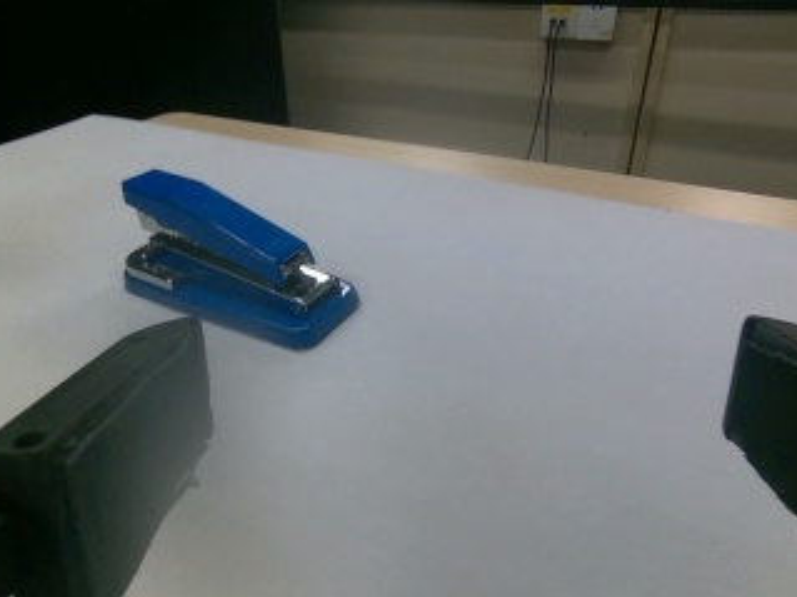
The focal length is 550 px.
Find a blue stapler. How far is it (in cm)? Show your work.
Pixel: (223, 268)
Edges: (213, 320), (251, 214)
Span in the image = sqrt((251 - 213)**2 + (320 - 214)**2) = 113 px
Actual span ~ 5.5 cm
Depth = focal length * actual span / span in the image = 550 * 5.5 / 113 = 26.8 cm
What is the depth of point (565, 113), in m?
1.428
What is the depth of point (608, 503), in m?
0.178
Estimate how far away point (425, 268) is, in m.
0.305
